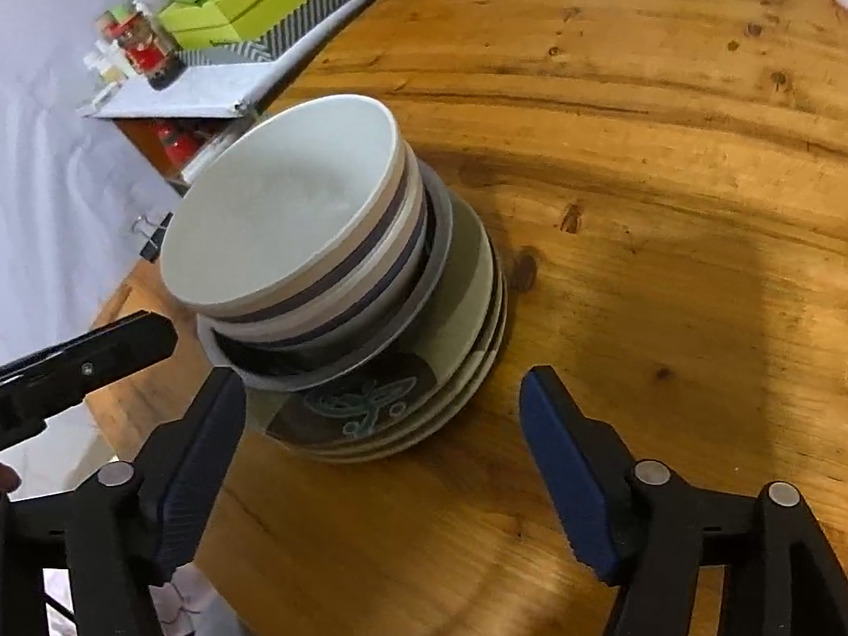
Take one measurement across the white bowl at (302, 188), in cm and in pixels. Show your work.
Actual span ≈ 10.7 cm
Edge pixels: (175, 296), (392, 116)
Span in the image = √((392 − 175)² + (296 − 116)²) = 282 px
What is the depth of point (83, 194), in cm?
104.8
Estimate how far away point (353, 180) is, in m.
0.201
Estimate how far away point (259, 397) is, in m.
0.217
